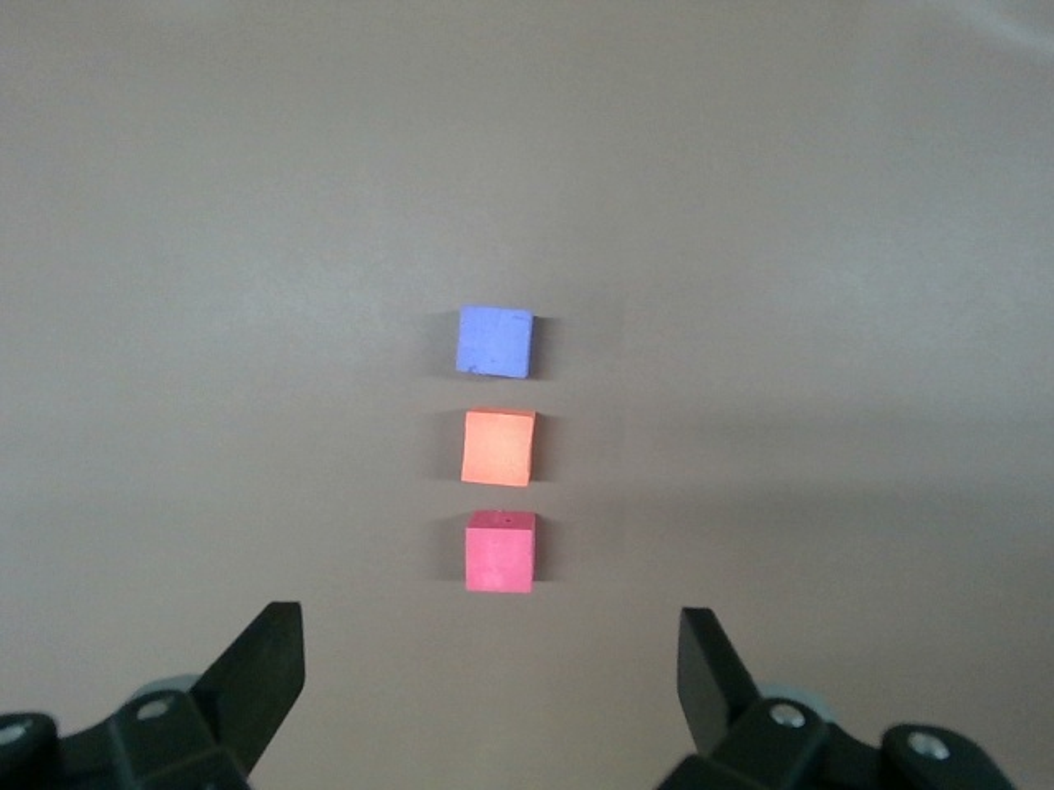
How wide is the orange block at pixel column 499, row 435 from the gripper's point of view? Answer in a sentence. The breadth of the orange block at pixel column 499, row 435 is about 0.059 m.
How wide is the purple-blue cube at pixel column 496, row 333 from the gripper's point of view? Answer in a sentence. The breadth of the purple-blue cube at pixel column 496, row 333 is about 0.061 m.
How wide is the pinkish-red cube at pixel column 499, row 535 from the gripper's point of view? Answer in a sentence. The breadth of the pinkish-red cube at pixel column 499, row 535 is about 0.060 m.
